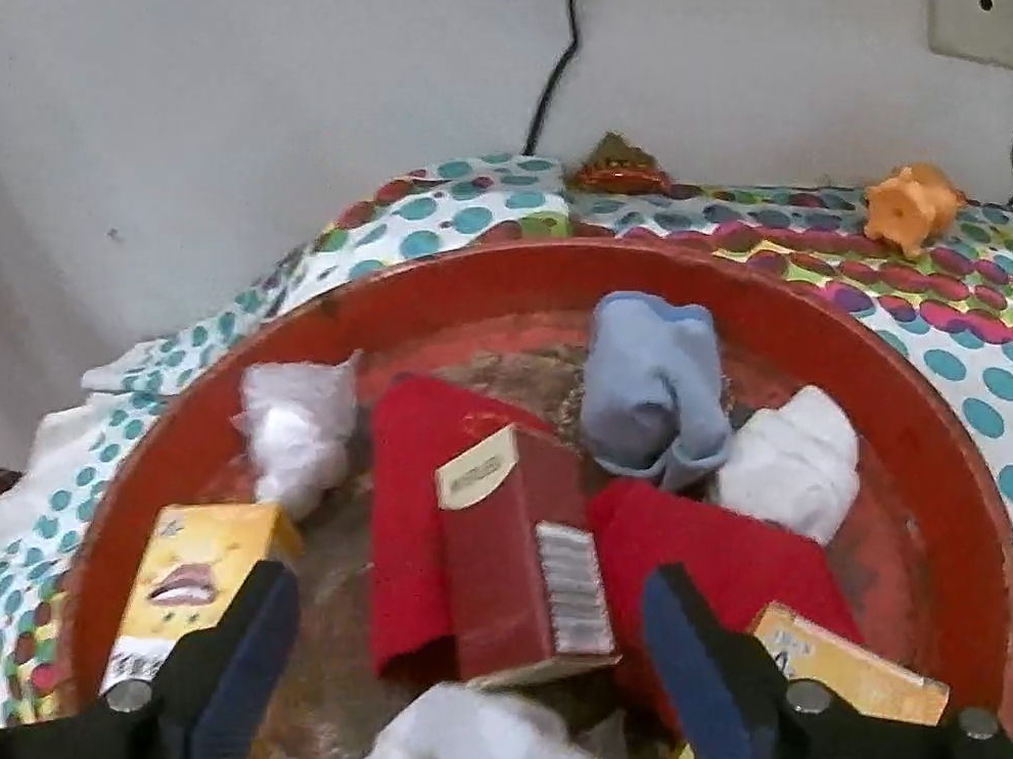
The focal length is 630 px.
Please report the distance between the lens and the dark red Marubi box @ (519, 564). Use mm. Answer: approximately 142 millimetres
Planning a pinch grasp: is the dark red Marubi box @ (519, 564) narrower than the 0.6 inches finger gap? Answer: no
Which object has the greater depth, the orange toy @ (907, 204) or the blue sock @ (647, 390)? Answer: the orange toy
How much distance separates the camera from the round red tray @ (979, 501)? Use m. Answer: approximately 0.151 metres
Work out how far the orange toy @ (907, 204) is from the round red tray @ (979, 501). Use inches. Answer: approximately 8.8 inches
